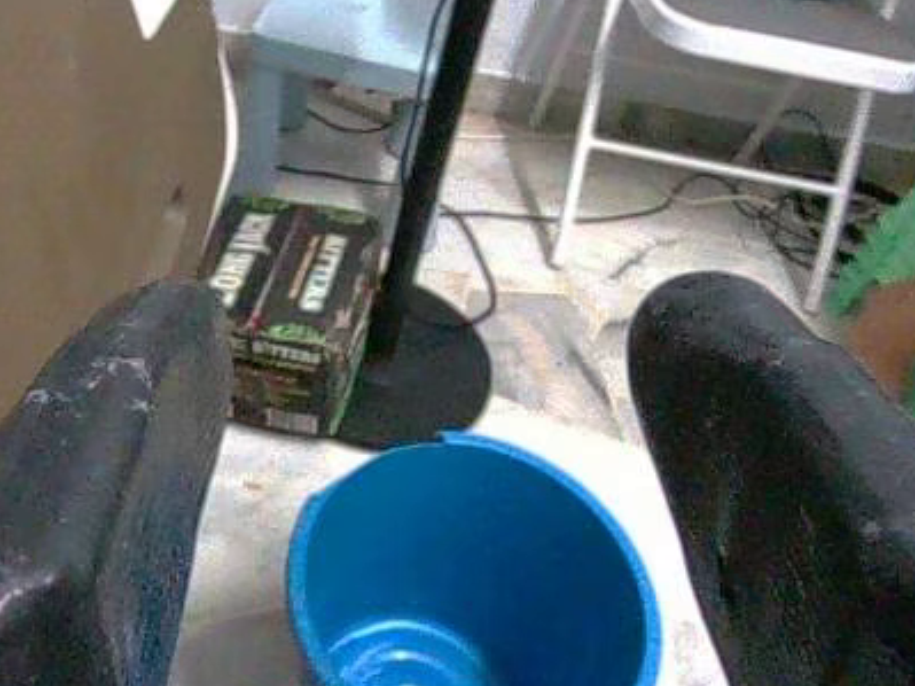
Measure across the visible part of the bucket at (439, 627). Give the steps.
Real size ≈ 27.2 cm
Edges: (292, 627), (659, 627)
Size in the image = 659 − 292 = 367 px
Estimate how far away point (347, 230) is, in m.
1.091
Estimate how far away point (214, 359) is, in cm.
9.7
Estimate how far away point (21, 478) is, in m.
0.063
